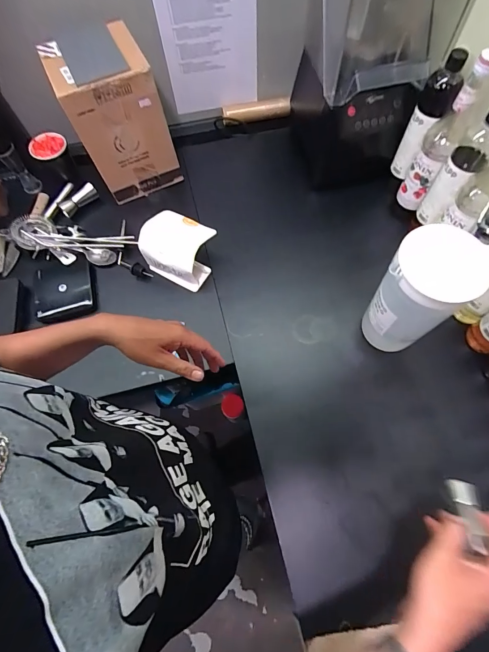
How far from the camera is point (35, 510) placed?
20.4 centimetres

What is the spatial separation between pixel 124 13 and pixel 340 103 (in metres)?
0.430

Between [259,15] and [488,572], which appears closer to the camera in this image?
[488,572]

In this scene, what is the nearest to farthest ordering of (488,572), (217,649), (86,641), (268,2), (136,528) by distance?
(86,641) < (136,528) < (488,572) < (268,2) < (217,649)

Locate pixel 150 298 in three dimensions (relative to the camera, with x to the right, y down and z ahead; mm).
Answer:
(-197, -56, 723)

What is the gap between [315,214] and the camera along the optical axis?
820 millimetres

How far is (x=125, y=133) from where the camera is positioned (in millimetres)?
692

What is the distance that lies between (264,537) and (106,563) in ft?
4.122

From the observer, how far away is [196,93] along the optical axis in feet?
2.900

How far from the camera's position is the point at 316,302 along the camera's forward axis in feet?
2.326

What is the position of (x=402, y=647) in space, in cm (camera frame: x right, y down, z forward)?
(14.4, 29.3, 28.5)

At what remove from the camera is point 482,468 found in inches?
21.41

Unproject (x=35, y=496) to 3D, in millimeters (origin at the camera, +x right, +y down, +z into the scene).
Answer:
(-130, 107, 211)

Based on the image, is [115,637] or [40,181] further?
[40,181]

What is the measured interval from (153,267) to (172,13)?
20.14 inches

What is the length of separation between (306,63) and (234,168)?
0.902ft

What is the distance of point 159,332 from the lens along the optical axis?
462 millimetres

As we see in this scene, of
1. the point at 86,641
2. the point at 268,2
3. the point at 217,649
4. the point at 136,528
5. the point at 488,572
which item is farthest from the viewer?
the point at 217,649

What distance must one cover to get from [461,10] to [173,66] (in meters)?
0.592

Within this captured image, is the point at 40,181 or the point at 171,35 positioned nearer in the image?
the point at 171,35

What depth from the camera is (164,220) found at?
68.6cm

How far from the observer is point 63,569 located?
193 mm

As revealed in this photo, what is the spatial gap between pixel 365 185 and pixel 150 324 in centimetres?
65.3
